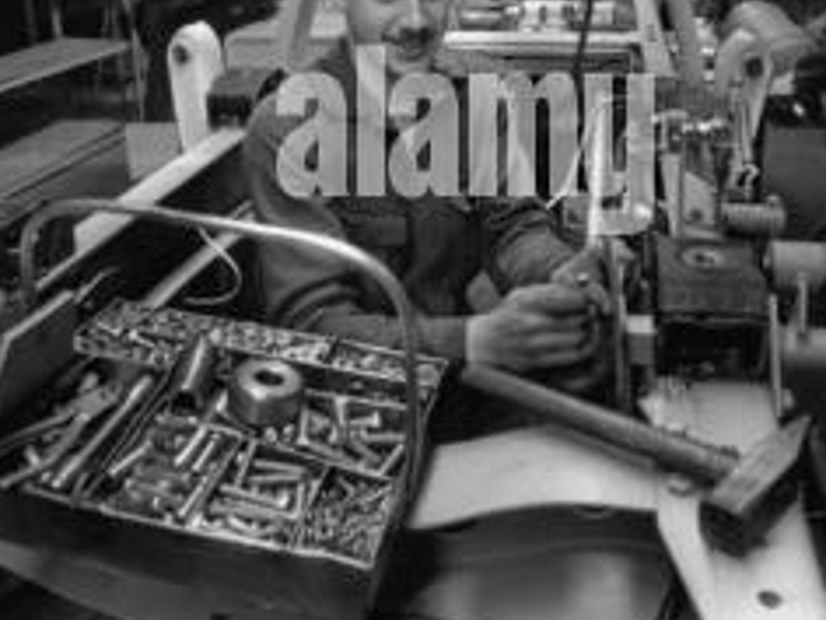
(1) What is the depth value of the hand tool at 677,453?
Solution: 1.049 m
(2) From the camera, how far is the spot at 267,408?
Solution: 1.083 m
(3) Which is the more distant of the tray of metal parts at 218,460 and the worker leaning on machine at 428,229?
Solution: the worker leaning on machine
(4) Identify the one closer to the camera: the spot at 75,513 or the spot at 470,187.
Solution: the spot at 75,513
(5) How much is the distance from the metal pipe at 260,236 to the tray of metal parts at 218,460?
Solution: 0.211 m
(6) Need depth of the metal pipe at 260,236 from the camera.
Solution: 1.072 m
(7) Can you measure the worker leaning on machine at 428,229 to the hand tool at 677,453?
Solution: 0.648 m
